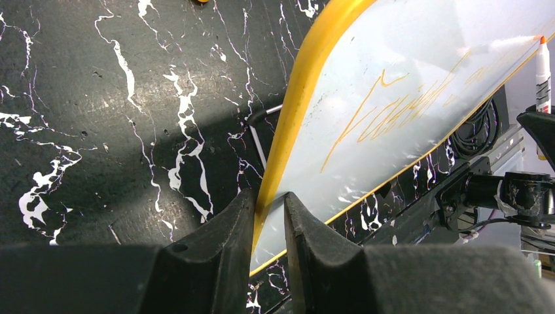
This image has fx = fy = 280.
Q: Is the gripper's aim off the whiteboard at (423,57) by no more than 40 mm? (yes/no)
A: no
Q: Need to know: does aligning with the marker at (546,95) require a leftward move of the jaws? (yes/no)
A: no
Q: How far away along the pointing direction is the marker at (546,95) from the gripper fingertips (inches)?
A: approximately 5.4 in
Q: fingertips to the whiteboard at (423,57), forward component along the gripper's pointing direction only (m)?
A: approximately 0.027 m
